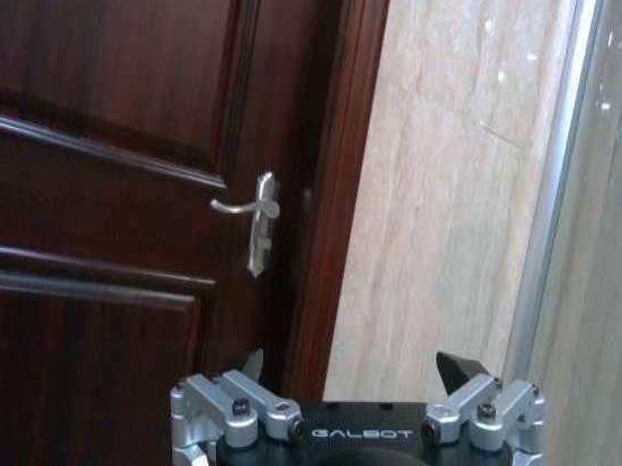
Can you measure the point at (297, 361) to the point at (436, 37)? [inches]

20.7 in

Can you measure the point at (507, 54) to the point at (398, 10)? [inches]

11.3 in

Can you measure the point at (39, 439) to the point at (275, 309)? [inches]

15.9 in

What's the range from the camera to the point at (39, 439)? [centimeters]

61.1 cm

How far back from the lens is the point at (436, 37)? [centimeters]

69.4 cm

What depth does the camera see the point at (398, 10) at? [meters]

0.658 m

